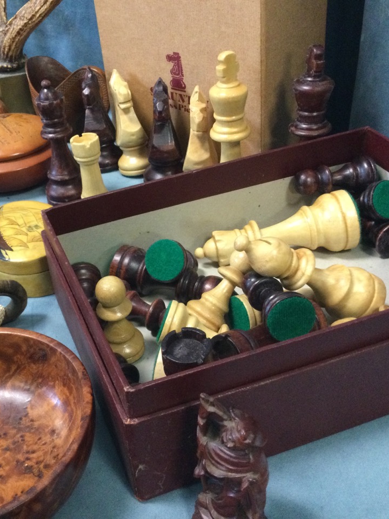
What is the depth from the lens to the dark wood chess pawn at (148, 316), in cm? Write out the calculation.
Opposite edges: (126, 295), (165, 308)
Physical size parallel to the image plane ≈ 2.2 cm
Apparent size = √((165 - 126)² + (308 - 295)²) = 41 px
Focal length ≈ 600 px
Depth = focal length × physical size / apparent size = 600 × 2.2 / 41 = 32.2 cm
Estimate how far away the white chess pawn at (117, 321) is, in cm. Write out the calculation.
Opposite edges: (102, 277), (133, 362)
Physical size parallel to the image plane ≈ 4.7 cm
Apparent size = √((133 - 102)² + (362 - 277)²) = 90 px
Depth = focal length × physical size / apparent size = 600 × 4.7 / 90 = 31.3 cm
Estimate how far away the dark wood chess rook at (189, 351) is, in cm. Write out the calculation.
Opposite edges: (161, 351), (211, 351)
Physical size parallel to the image plane ≈ 2.1 cm
Apparent size = 211 - 161 = 50 px
Depth = focal length × physical size / apparent size = 600 × 2.1 / 50 = 25.2 cm
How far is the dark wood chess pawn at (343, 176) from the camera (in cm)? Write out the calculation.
Opposite edges: (294, 188), (377, 169)
Physical size parallel to the image plane ≈ 5.2 cm
Apparent size = √((377 - 294)² + (188 - 169)²) = 85 px
Depth = focal length × physical size / apparent size = 600 × 5.2 / 85 = 36.7 cm
